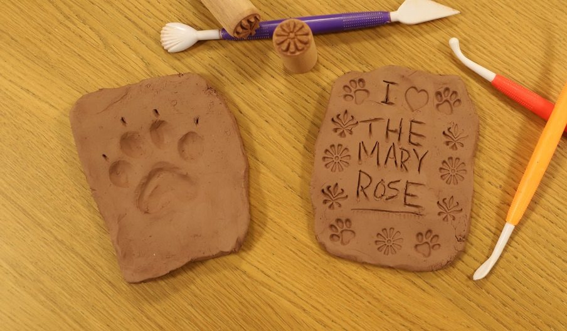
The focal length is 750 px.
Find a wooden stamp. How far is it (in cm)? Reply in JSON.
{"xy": [295, 46], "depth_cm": 38.3}
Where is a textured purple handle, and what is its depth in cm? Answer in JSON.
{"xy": [323, 24], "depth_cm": 40.7}
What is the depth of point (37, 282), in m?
0.405
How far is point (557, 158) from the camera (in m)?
0.399
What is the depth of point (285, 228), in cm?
40.4
